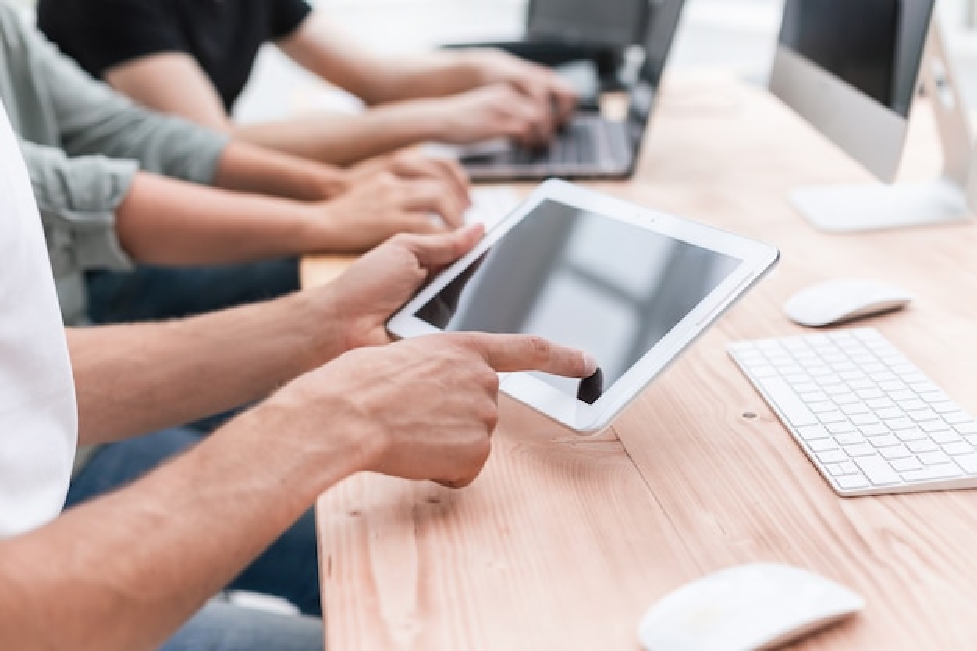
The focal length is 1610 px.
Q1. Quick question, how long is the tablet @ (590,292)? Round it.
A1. 0.3 meters

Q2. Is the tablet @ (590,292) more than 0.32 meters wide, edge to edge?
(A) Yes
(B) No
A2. (B) No

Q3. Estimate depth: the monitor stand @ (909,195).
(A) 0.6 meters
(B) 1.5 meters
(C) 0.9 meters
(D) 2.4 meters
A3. (B) 1.5 meters

